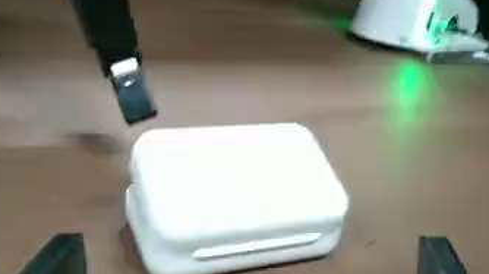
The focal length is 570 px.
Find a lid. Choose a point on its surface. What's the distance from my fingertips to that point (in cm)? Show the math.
Where the fingertips would meet: pixel (255, 243), depth ≈ 15.6 cm
Lid: pixel (213, 183), depth ≈ 28.7 cm
Forward = object depth - fingertip depth = 28.7 - 15.6 = 13.1 cm
Right of the fingertips ≈ -2.8 cm
Down from the fingertips ≈ 1.2 cm
Total distance = √(forward² + right² + down²) = √(13.1² + (-2.8)² + 1.2²) = 13.4 cm
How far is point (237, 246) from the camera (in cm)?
27.8
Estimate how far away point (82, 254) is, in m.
0.140
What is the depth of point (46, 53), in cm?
58.9
